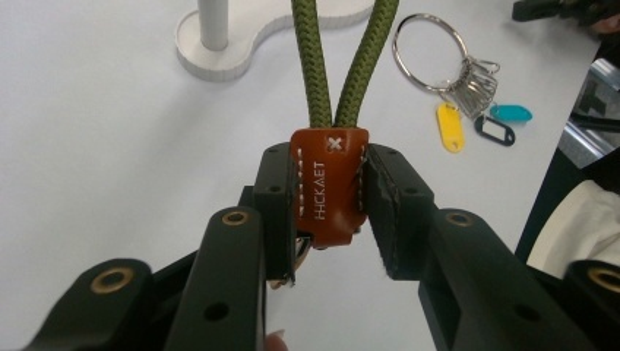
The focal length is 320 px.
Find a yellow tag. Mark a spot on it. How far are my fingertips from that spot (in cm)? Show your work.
Where the fingertips would meet: pixel (324, 161), depth ≈ 10.8 cm
Yellow tag: pixel (448, 119), depth ≈ 29.3 cm
Ahead = object depth − fingertip depth = 29.3 − 10.8 = 18.5 cm
Right of the fingertips ≈ 12.3 cm
Down from the fingertips ≈ -4.8 cm
Straight-line distance = √(ahead² + right² + down²) = √(18.5² + 12.3² + (-4.8)²) = 22.7 cm
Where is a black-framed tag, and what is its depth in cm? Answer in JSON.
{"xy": [489, 127], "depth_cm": 30.6}
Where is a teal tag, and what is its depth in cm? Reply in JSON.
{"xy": [505, 113], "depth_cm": 31.2}
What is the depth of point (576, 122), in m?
1.212
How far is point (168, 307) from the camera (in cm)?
6.5
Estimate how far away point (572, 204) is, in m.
0.410
